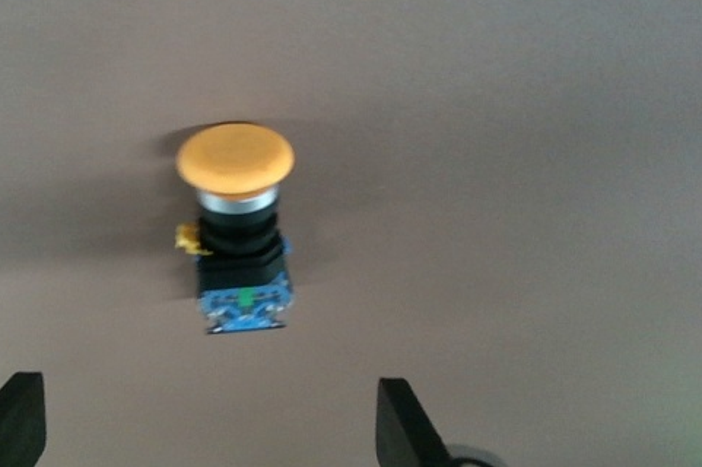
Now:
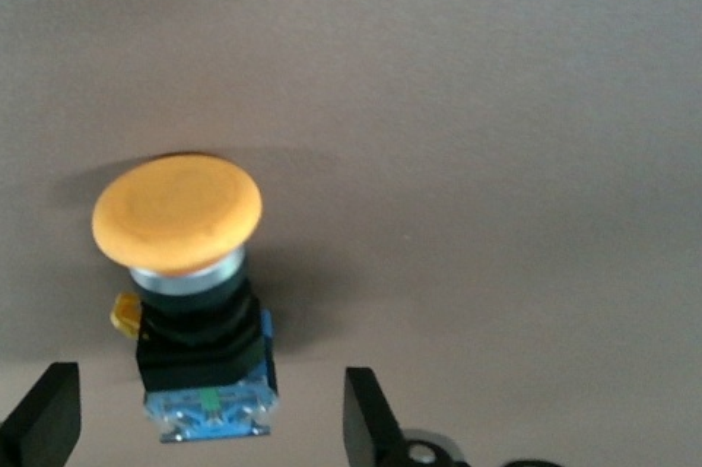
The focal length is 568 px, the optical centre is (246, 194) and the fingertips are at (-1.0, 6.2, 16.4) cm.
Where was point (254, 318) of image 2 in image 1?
[279, 241]
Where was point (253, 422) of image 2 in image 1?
[273, 318]
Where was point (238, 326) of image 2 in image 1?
[271, 241]
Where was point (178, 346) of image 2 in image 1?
[228, 255]
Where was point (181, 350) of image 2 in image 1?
[230, 258]
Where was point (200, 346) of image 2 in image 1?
[244, 255]
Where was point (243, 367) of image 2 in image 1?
[271, 272]
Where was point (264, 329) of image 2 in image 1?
[286, 248]
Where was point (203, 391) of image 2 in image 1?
[242, 291]
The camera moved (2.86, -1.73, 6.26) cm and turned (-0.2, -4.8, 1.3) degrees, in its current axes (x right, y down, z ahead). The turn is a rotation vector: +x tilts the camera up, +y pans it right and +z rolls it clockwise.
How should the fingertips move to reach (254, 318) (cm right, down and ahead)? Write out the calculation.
Match in image 1: (279, 241)
Lens distortion: small
With the camera's turn undone = (279, 241) rotated by (0.2, 4.8, -1.3) degrees = (328, 238)
Shift in y = 238 − 318 = -80 px
Pixels from centre = 238 − 194 = 44 px
Depth = (focal length × move down − pixels from centre × move ahead) ÷ shift = (568 × (-1.73) − 44 × 6.26) ÷ (-80) = (-982.64 − 275.44) ÷ (-80) = -1258.08 ÷ (-80) = 15.7 cm
Right of the camera = (x − centre x) × depth ÷ focal length = (254 − 246) × 15.7 ÷ 568 = 0.2 cm
Down from the camera = (y − centre y) × depth ÷ focal length = (318 − 194) × 15.7 ÷ 568 = 3.4 cm
From the fingertips = (right, down, depth) − fingertips = (0.2, 3.4, 15.7) − (-1.0, 6.2, 16.4) = (1.2, -2.8, -0.7) cm
Is that point where the fingertips would close? no
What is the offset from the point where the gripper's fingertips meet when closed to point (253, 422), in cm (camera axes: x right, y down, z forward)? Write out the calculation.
Match in image 1: (273, 318)
Lens distortion: small
With the camera's turn undone = (273, 318) rotated by (0.2, 4.8, -1.3) degrees = (324, 316)
Shift in y = 316 − 422 = -106 px
Pixels from centre = 316 − 194 = 122 px
Depth = (focal length × move down − pixels from centre × move ahead) ÷ shift = (568 × (-1.73) − 122 × 6.26) ÷ (-106) = (-982.64 − 763.72) ÷ (-106) = -1746.36 ÷ (-106) = 16.5 cm
Right of the camera = (x − centre x) × depth ÷ focal length = (253 − 246) × 16.5 ÷ 568 = 0.2 cm
Down from the camera = (y − centre y) × depth ÷ focal length = (422 − 194) × 16.5 ÷ 568 = 6.6 cm
From the fingertips = (right, down, depth) − fingertips = (0.2, 6.6, 16.5) − (-1.0, 6.2, 16.4) = (1.2, 0.4, 0.1) cm
Is that point where the fingertips would close? yes
